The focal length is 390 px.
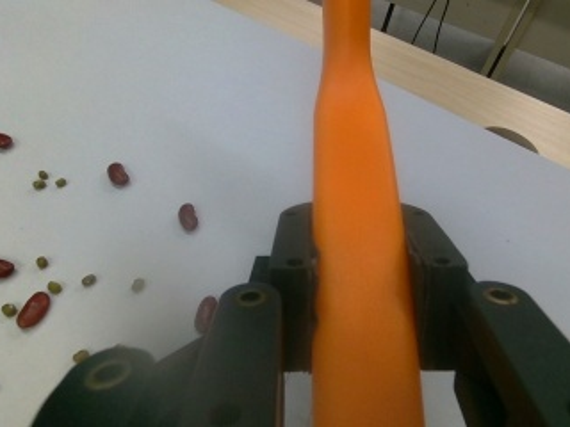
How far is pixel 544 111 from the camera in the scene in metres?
0.303

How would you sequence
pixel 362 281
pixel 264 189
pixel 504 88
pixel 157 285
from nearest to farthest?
pixel 362 281, pixel 157 285, pixel 264 189, pixel 504 88

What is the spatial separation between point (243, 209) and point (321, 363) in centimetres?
13.3

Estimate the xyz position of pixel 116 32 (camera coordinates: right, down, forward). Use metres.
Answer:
(-0.123, -0.133, 0.293)

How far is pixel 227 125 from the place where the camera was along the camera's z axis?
240mm

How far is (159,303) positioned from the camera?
169 millimetres

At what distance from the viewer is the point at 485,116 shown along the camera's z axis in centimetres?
29.4

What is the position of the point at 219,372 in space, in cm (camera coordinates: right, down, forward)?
(-0.9, 2.2, 5.3)

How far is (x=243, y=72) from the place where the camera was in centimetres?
27.4

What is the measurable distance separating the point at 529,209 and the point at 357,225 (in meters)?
0.181

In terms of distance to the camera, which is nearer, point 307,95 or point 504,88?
point 307,95

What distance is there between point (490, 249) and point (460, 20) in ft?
4.028

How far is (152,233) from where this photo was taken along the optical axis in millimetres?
190

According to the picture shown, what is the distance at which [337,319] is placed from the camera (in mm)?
76

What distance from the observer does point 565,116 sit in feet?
0.987

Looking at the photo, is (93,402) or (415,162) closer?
(93,402)

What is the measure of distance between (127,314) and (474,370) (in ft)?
0.465

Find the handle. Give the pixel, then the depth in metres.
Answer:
(358, 267), 0.079 metres
